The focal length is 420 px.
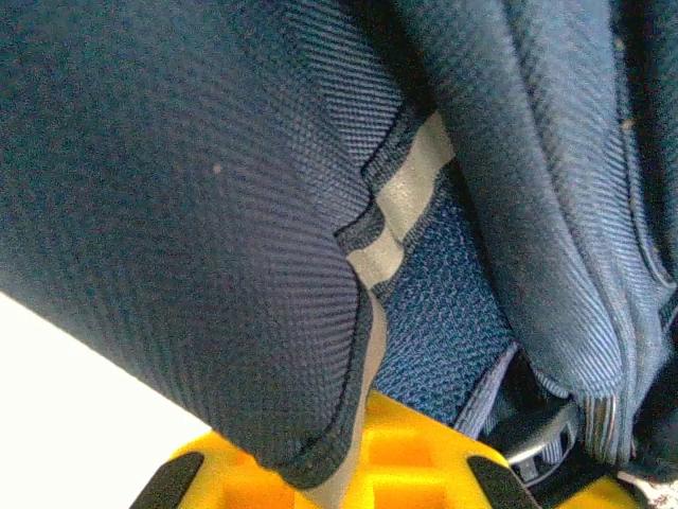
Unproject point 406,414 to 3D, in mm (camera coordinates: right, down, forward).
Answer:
(14, 29, 76)

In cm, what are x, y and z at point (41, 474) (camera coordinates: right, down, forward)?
(-8.0, 6.0, 11.4)

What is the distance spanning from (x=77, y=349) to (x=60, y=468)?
0.035 metres

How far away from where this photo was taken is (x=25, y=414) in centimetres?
10.9

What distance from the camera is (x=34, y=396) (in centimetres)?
10.9

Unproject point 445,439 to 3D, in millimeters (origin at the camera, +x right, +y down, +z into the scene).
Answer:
(19, 30, 68)

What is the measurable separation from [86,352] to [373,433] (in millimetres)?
88

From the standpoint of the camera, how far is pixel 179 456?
0.205 feet

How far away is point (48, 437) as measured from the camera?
11.3cm

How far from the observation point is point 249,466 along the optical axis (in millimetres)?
60

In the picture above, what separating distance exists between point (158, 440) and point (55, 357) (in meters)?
0.044

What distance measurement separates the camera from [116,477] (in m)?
0.127

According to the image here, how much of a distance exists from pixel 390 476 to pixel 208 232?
42 millimetres

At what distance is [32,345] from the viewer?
0.349ft

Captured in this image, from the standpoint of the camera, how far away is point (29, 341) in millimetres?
106

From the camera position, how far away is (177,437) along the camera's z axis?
138mm
